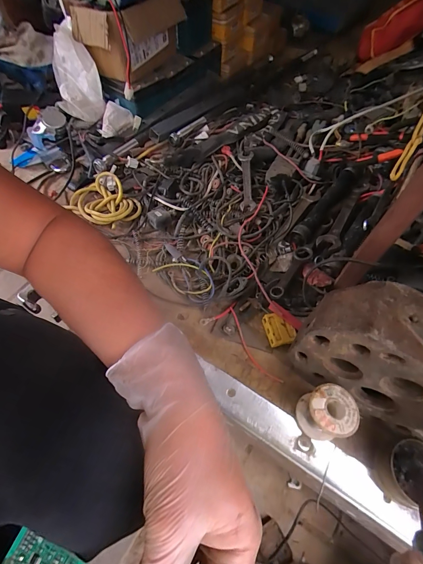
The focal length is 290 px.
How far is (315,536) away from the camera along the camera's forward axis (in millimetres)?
550

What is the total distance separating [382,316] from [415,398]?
0.098 m

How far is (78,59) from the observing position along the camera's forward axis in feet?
1.872

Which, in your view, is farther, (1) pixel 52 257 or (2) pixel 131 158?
(2) pixel 131 158

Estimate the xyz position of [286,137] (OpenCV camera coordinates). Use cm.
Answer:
(15.0, -29.0, 58.4)

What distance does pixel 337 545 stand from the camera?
0.540 metres

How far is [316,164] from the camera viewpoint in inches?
20.11

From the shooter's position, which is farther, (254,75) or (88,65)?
(254,75)

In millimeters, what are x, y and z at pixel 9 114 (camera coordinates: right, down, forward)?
(-429, -357, 608)

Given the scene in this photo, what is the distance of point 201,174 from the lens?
0.572m

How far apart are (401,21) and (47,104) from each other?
908mm

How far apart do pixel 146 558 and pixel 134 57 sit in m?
0.736

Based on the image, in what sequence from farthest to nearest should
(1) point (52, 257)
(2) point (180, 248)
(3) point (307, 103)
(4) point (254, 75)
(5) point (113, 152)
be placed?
(4) point (254, 75)
(3) point (307, 103)
(5) point (113, 152)
(2) point (180, 248)
(1) point (52, 257)

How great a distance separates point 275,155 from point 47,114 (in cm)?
47.6

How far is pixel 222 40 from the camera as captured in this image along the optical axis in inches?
29.41

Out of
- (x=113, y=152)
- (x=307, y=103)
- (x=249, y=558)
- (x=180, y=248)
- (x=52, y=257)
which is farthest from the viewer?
(x=307, y=103)

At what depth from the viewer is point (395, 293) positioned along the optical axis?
0.286m

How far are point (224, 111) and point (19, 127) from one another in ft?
1.518

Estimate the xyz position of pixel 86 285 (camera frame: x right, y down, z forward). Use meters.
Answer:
(-0.106, 0.003, 0.242)

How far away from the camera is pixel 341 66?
2.792ft

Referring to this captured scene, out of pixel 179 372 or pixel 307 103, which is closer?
pixel 179 372

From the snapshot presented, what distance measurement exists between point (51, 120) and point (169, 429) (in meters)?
0.658

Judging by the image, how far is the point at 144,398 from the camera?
189 millimetres
